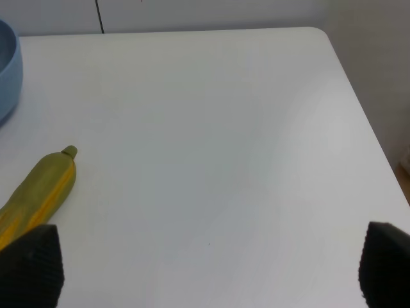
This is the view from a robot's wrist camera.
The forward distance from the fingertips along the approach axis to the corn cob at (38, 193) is 263 millimeters.
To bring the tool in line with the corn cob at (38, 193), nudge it left.
